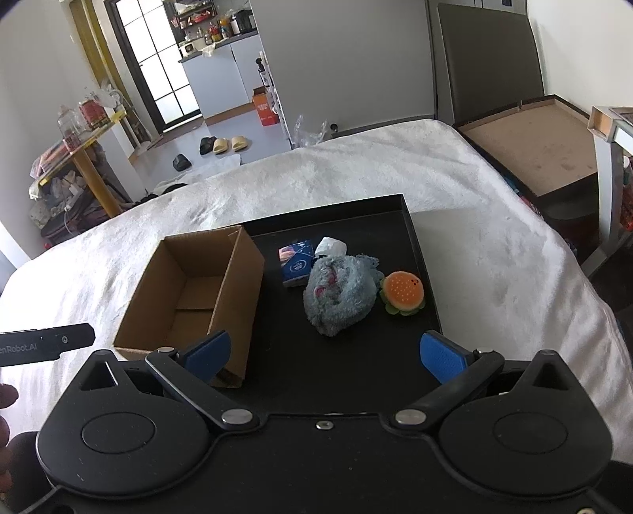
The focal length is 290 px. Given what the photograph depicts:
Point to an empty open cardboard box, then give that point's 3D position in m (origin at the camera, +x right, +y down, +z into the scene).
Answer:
(190,292), at (-0.195, 0.046, 0.393)

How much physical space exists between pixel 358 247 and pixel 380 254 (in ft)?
0.109

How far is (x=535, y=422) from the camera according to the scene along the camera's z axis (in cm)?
4.5

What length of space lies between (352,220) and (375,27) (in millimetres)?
1235

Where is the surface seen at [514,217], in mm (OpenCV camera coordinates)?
(281, -65, 370)

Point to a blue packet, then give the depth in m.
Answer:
(297, 260), 0.384 m

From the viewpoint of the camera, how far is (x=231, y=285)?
0.301 meters

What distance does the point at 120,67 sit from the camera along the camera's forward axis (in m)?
1.861

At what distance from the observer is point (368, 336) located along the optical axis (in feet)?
1.015

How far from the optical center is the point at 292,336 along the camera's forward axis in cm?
33.0

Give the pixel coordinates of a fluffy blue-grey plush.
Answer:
(340,292)

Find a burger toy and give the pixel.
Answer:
[403,292]

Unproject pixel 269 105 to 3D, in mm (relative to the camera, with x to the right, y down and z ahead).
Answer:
(-372, -1036, 1753)

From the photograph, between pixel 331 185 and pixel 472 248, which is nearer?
pixel 472 248

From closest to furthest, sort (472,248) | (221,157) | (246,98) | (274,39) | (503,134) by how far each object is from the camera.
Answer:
1. (472,248)
2. (503,134)
3. (274,39)
4. (221,157)
5. (246,98)

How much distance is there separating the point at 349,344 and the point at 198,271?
0.782 ft

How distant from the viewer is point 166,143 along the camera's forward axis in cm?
228.3

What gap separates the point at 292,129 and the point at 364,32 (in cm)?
62.4

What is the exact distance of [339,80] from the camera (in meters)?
1.248

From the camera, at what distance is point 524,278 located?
299 millimetres

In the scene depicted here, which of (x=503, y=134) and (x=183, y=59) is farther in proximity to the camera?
(x=183, y=59)

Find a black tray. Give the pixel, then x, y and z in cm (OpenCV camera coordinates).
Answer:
[348,367], at (2.4, 11.1, 29.0)
